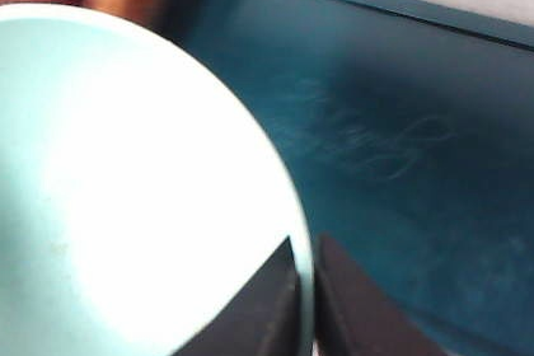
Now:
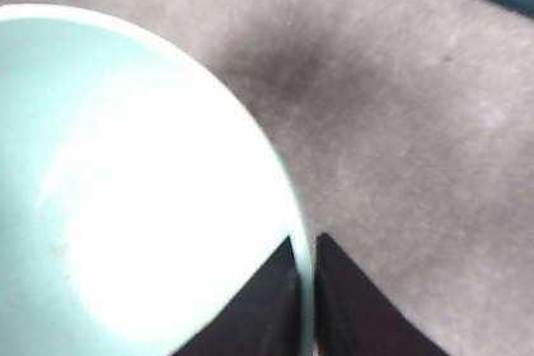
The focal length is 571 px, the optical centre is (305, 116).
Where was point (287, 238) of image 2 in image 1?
on the gripper
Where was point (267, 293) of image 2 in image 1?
on the gripper
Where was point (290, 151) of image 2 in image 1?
out of view
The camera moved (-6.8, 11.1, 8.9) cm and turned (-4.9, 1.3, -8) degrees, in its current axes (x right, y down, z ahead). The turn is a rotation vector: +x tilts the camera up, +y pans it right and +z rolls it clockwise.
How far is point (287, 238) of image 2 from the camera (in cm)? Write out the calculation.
Same point in image 1: it moves with the camera, so can't triangulate
Estimated depth ≈ 11.9 cm
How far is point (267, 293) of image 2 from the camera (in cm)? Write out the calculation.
Same point in image 1: it moves with the camera, so can't triangulate
Estimated depth ≈ 9.5 cm
